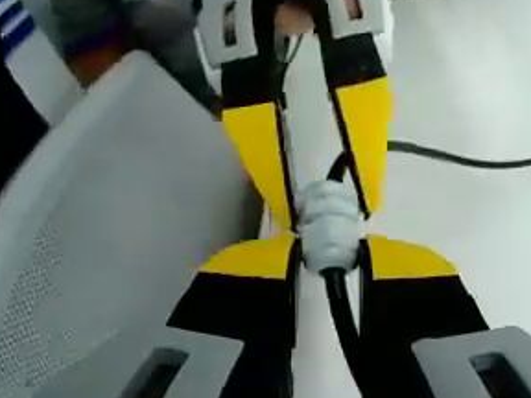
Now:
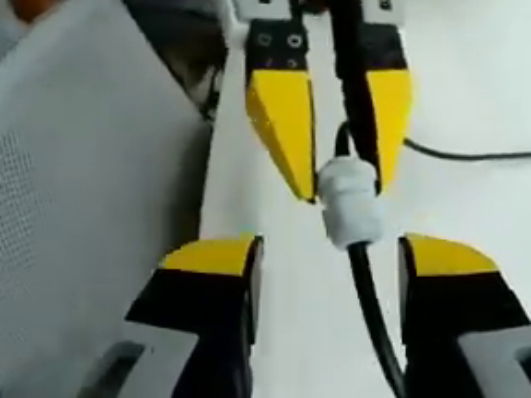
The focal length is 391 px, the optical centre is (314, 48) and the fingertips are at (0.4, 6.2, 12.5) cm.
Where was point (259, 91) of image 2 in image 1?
[228, 129]
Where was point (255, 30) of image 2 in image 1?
[226, 73]
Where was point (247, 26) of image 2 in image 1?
[220, 71]
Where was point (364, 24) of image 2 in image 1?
[333, 41]
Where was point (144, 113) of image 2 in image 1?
[197, 163]
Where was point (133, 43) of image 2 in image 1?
[177, 101]
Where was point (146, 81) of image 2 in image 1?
[194, 135]
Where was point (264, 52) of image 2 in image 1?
[236, 91]
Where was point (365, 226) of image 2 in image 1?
[331, 250]
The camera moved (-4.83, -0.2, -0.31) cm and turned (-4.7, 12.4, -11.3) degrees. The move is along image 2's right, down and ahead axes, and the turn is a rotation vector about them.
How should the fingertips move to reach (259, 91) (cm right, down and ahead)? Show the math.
Same point in image 1: (228, 129)
Lens distortion: small
Without the rotation = (228, 129) rotated by (4.7, -12.4, 11.3) degrees = (123, 73)
Parallax in x = 123 - 259 = -136 px
Pixels from centre = 123 - 314 = -191 px
Depth = (focal length * move right - pixels from centre * move ahead) / parallax = (391 * (-4.83) - (-191) * (-0.31)) / (-136) = (-1888.53 - 59.21) / (-136) = -1947.74 / (-136) = 14.3 cm
Right of the camera = (x - centre x) * depth / focal length = (259 - 314) * 14.3 / 391 = -2.0 cm
Down from the camera = (y - centre y) * depth / focal length = (91 - 48) * 14.3 / 391 = 1.6 cm
From the fingertips = (right, down, depth) - fingertips = (-2.0, 1.6, 14.3) - (0.4, 6.2, 12.5) = (-2.4, -4.6, 1.8) cm
Is that point where the fingertips would close? no
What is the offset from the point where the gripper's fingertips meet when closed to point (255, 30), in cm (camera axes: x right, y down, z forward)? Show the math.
Same point in image 1: (226, 73)
Lens distortion: small
Without the rotation = (226, 73) rotated by (4.7, -12.4, 11.3) degrees = (131, 14)
Parallax in x = 131 - 255 = -124 px
Pixels from centre = 131 - 314 = -183 px
Depth = (focal length * move right - pixels from centre * move ahead) / parallax = (391 * (-4.83) - (-183) * (-0.31)) / (-124) = (-1888.53 - 56.73) / (-124) = -1945.26 / (-124) = 15.7 cm
Right of the camera = (x - centre x) * depth / focal length = (255 - 314) * 15.7 / 391 = -2.4 cm
Down from the camera = (y - centre y) * depth / focal length = (30 - 48) * 15.7 / 391 = -0.7 cm
From the fingertips = (right, down, depth) - fingertips = (-2.4, -0.7, 15.7) - (0.4, 6.2, 12.5) = (-2.8, -6.9, 3.2) cm
Is that point where the fingertips would close? no
